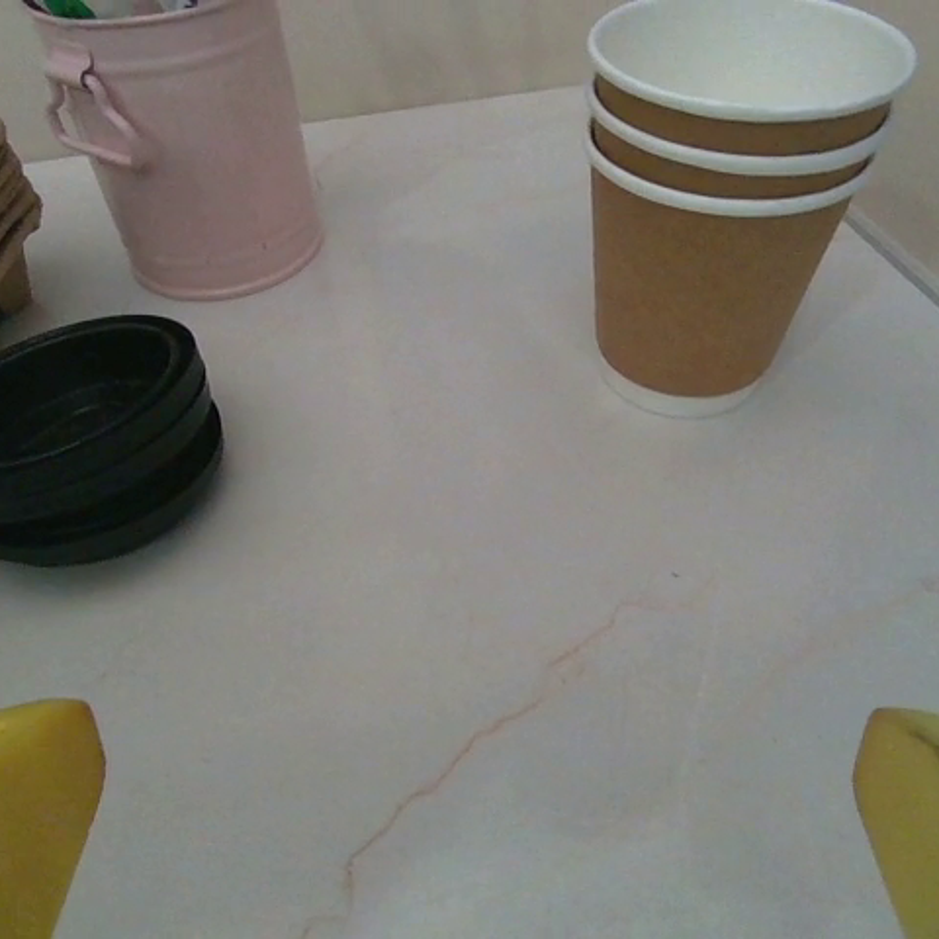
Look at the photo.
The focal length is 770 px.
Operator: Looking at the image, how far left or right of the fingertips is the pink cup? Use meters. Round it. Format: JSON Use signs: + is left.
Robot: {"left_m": 0.11}
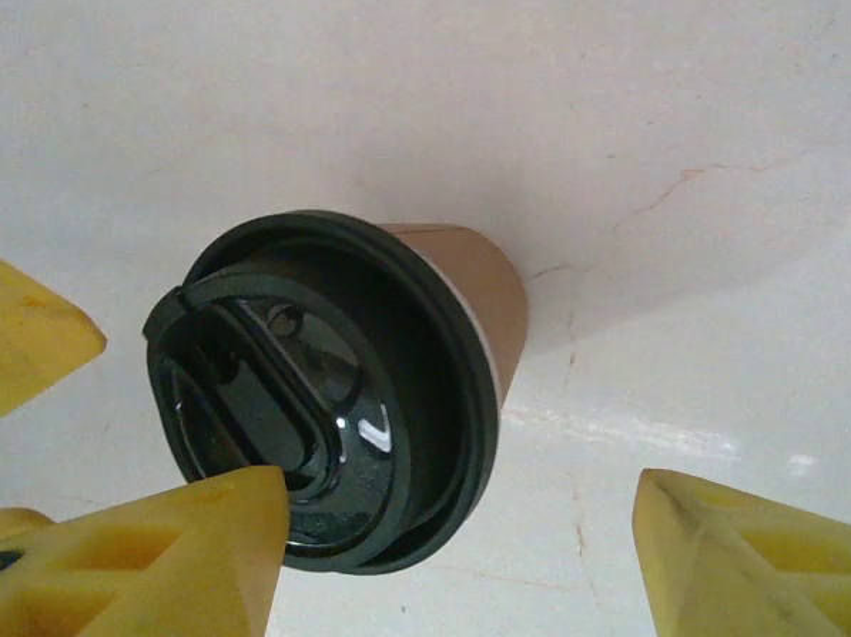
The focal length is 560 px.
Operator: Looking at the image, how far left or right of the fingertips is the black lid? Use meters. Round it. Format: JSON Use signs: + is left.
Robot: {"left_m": 0.03}
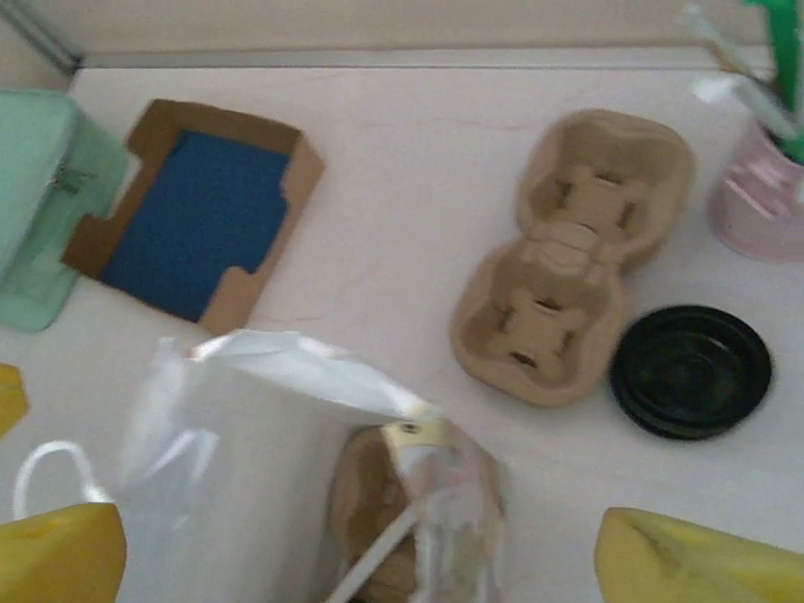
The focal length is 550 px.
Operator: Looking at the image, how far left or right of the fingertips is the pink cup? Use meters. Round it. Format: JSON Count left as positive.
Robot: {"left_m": -0.26}
